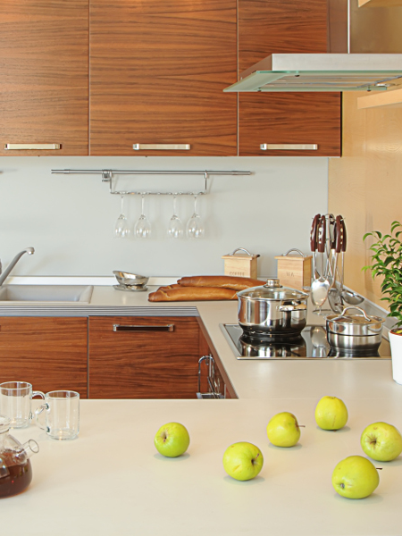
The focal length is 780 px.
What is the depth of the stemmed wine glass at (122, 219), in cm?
388.9
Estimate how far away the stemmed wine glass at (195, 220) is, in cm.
392.4
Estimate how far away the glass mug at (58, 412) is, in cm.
157.9
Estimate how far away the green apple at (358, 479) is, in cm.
125.5
